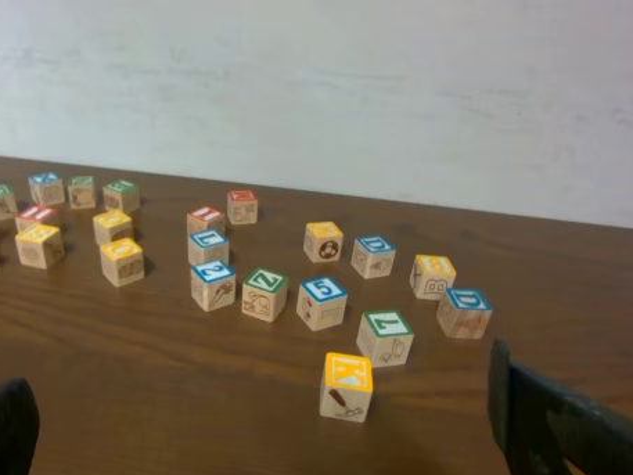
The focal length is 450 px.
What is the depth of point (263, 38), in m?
0.537
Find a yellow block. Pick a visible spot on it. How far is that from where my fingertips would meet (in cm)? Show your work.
Where the fingertips would meet: pixel (252, 412), depth ≈ 9.5 cm
Yellow block: pixel (348, 369), depth ≈ 29.5 cm
Ahead = object depth - fingertip depth = 29.5 - 9.5 = 20.0 cm
Right of the fingertips ≈ 6.3 cm
Down from the fingertips ≈ 4.5 cm
Straight-line distance = √(ahead² + right² + down²) = √(20.0² + 6.3² + 4.5²) = 21.4 cm
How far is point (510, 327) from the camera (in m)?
0.385
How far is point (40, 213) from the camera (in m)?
0.458
